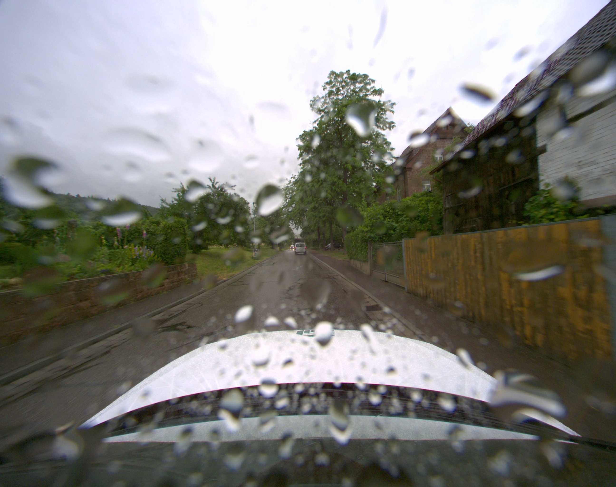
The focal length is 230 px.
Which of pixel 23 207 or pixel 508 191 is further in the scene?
pixel 23 207

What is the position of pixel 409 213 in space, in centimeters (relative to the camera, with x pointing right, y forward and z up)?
(458, 1082, 131)

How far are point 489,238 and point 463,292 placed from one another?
1.18 meters

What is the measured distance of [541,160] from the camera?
5.61m

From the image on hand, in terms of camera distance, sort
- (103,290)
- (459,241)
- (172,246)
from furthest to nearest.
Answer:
(172,246), (103,290), (459,241)

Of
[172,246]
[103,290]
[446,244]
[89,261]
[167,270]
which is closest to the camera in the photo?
[446,244]

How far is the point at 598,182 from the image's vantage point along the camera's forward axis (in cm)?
454

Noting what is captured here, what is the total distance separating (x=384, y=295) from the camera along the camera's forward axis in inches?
252

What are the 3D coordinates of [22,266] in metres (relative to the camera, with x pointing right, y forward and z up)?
(-7.11, 5.65, -0.58)

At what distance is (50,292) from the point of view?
15.4 feet

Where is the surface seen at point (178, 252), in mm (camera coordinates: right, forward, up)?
(-5822, 10048, -448)

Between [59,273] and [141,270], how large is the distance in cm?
191

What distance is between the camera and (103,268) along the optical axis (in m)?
6.96

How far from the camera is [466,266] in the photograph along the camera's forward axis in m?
4.11

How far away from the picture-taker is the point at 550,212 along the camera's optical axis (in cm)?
513

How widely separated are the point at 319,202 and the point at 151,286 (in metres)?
23.2

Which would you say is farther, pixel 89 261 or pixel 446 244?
pixel 89 261

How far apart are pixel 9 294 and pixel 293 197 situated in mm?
38162

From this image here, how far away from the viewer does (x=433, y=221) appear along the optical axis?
10322mm

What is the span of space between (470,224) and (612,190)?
4039 millimetres

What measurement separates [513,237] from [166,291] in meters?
9.47

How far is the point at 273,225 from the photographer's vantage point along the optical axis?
195ft

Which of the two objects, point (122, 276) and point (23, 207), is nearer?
point (122, 276)
